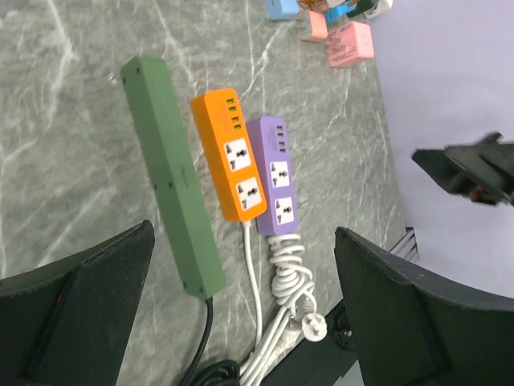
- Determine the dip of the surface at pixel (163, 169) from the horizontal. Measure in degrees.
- 87 deg
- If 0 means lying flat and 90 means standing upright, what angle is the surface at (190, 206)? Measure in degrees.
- 0 deg
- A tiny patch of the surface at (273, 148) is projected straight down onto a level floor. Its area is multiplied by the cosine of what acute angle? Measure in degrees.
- 3 deg
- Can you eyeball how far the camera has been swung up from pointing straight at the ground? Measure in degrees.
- 43 deg
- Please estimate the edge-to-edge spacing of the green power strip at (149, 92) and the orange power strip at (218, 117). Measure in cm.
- 4.7cm
